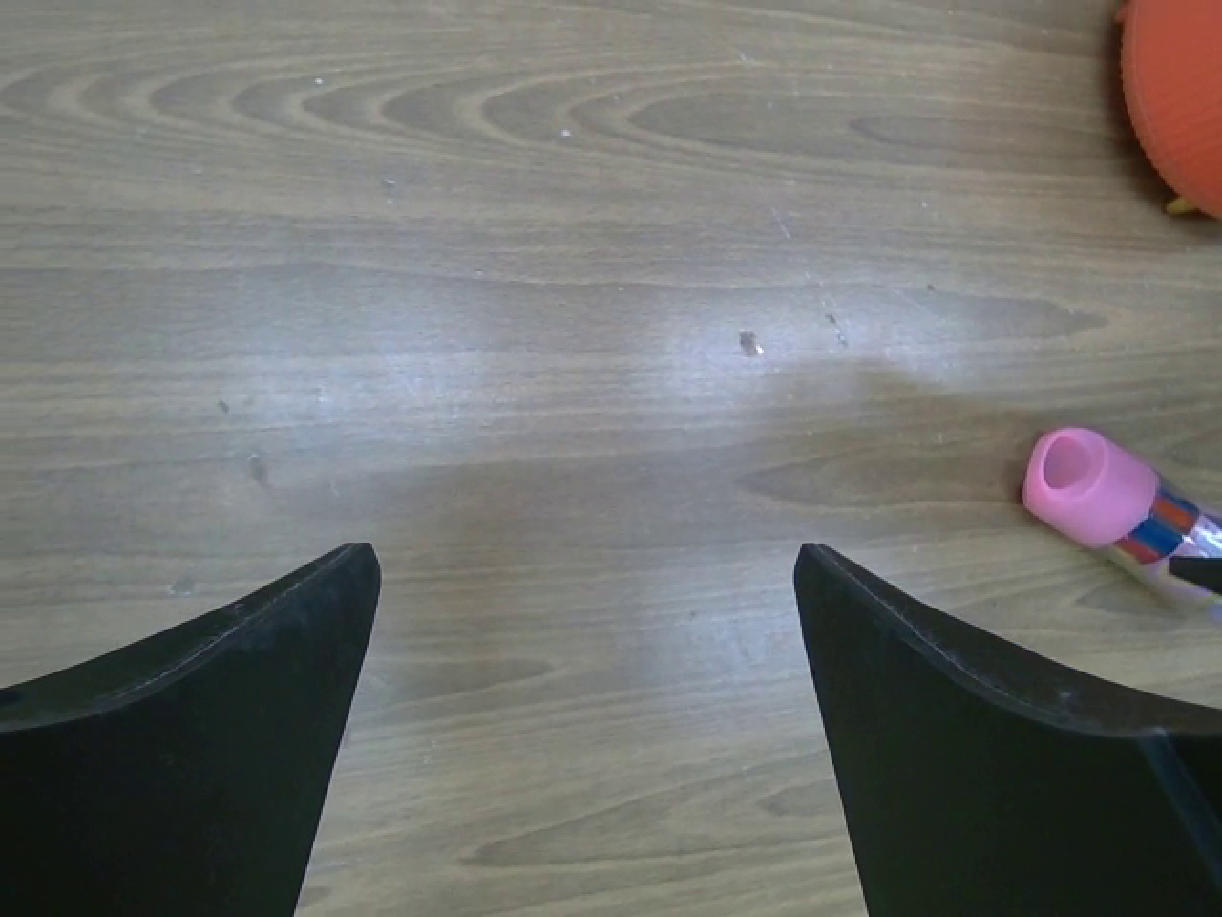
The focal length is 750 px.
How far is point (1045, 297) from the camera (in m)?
0.336
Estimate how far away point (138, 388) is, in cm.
25.8
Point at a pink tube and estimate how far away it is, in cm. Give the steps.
Position in the image: (1089, 488)
Edges: (1109, 557), (1160, 478)
Size in the image = sqrt((1160 - 1109)**2 + (557 - 478)**2) = 94 px
Real size ~ 3.8 cm
Distance from the camera = focal length * real size / size in the image = 750 * 3.8 / 94 = 30.3 cm
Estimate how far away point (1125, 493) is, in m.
0.299
